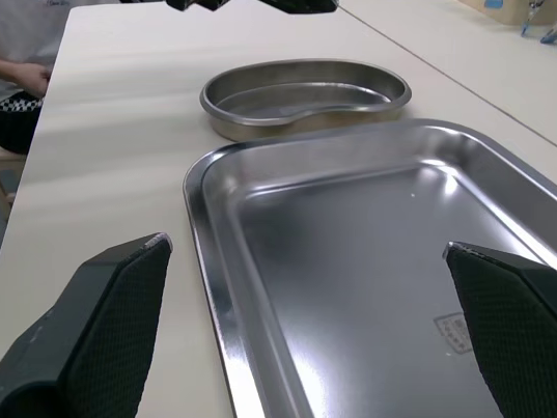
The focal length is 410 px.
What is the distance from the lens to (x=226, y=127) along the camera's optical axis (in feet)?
1.022

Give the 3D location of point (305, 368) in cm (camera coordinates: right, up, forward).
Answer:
(1.1, -6.9, 17.2)

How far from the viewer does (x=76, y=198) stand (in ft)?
0.857

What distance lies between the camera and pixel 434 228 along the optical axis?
245 millimetres

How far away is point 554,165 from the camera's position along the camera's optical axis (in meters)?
0.297

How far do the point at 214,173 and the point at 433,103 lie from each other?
229mm

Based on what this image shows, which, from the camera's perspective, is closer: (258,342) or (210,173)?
(258,342)

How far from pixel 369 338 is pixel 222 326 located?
0.070m

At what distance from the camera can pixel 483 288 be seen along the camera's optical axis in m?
0.085

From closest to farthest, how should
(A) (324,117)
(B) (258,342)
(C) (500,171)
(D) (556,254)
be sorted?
(B) (258,342) < (D) (556,254) < (C) (500,171) < (A) (324,117)

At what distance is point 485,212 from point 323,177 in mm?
107

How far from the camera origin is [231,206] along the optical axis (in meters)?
0.254

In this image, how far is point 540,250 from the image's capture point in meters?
0.230

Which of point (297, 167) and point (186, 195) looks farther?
point (297, 167)

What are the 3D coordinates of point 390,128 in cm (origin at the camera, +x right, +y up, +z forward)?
(8.0, 5.7, 29.1)

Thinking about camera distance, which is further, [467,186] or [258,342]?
[467,186]

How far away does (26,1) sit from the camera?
0.933 meters

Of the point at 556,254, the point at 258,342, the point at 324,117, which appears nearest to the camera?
the point at 258,342

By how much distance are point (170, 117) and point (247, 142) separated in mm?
105

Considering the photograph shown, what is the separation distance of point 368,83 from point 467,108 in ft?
0.302

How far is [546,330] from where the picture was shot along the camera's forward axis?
0.216 ft

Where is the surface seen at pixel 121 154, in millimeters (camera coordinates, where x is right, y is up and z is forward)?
(-117, 41, 303)

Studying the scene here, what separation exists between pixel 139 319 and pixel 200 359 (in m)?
0.106
